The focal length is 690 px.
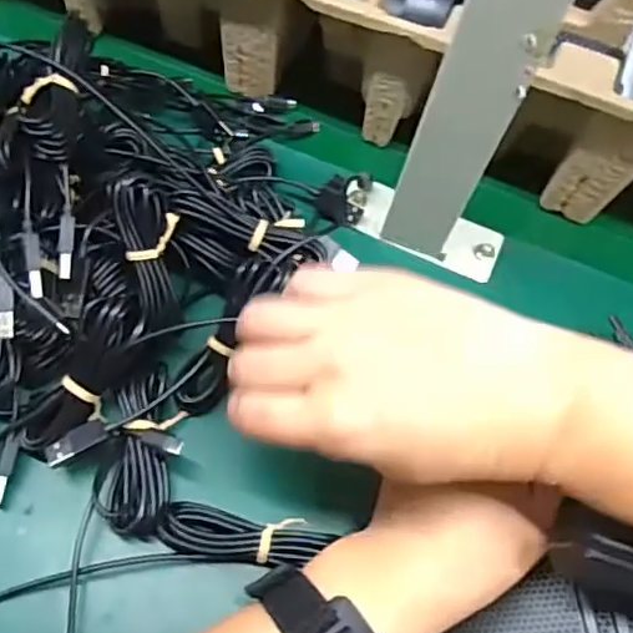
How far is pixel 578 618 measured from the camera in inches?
12.28

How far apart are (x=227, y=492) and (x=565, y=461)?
0.18m

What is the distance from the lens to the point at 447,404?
252mm

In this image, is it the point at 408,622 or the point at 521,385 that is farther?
the point at 408,622

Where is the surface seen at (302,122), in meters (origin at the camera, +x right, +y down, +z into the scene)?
(-0.012, -0.135, 0.473)

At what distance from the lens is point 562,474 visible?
0.797 ft

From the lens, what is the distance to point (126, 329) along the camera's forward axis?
0.34m

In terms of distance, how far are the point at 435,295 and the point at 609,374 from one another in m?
0.06

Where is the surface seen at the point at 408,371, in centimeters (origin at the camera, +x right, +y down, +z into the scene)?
(3.1, 1.9, 25.3)

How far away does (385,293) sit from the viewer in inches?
10.24

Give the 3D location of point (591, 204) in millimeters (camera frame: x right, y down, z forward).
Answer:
(169, -71, 451)

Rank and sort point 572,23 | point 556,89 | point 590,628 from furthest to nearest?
point 572,23 > point 556,89 > point 590,628

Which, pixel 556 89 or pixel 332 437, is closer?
pixel 332 437

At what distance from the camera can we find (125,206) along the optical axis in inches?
13.38

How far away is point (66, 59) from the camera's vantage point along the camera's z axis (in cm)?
33.5

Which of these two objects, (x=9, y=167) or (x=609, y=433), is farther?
(x=9, y=167)

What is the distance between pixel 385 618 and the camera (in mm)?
281

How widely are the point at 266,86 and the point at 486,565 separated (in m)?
0.33

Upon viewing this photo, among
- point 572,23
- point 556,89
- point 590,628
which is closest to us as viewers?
point 590,628

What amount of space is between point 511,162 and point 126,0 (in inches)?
12.05

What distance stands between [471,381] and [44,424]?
0.686 feet

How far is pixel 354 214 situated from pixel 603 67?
155mm

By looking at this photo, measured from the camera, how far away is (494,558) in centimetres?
29.0
